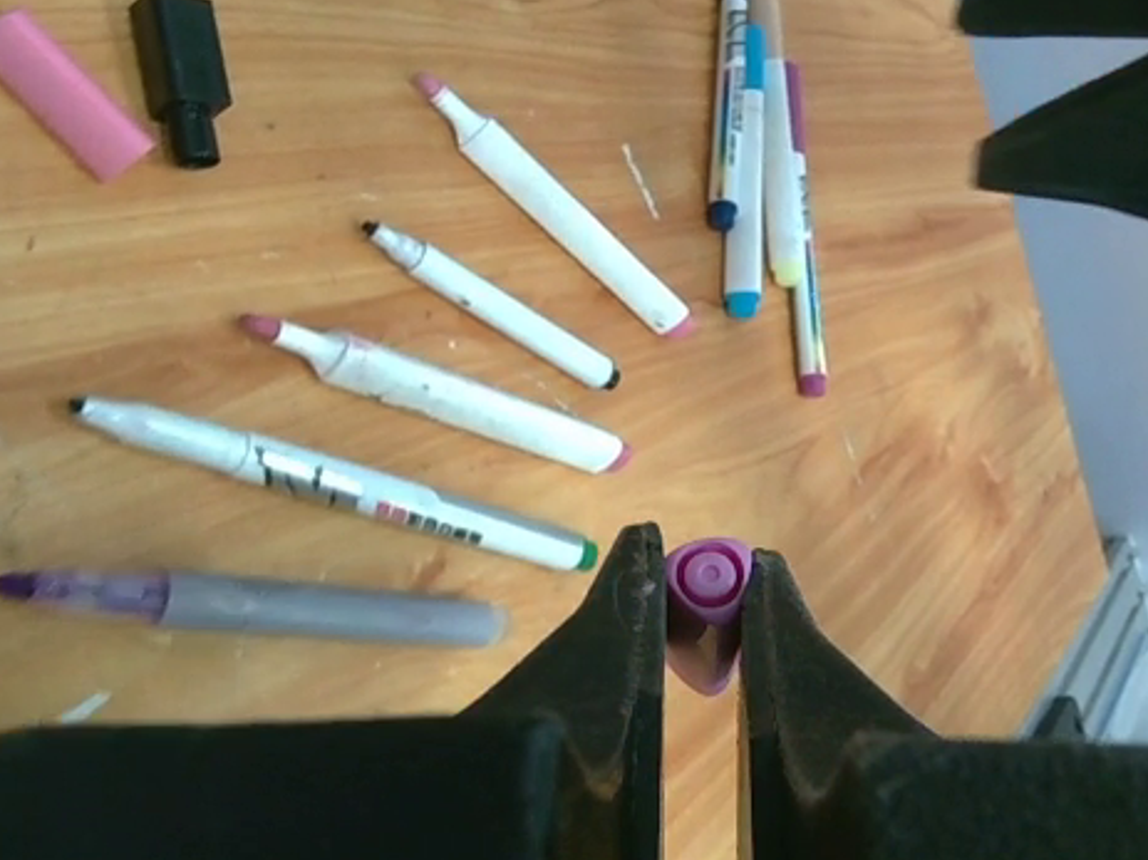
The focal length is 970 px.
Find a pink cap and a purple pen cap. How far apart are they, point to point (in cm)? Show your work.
Pink cap: at (33, 65), depth ≈ 17.3 cm
Purple pen cap: at (705, 571), depth ≈ 12.6 cm
Offset in the image plane ≈ 14.9 cm
Depth offset = 17.3 - 12.6 = 4.7 cm
Total distance = sqrt(offset in the image plane^2 + depth offset^2) = sqrt(14.9^2 + 4.7^2) = 15.6 cm
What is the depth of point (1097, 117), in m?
0.188
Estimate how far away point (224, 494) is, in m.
0.195
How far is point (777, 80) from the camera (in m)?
0.383
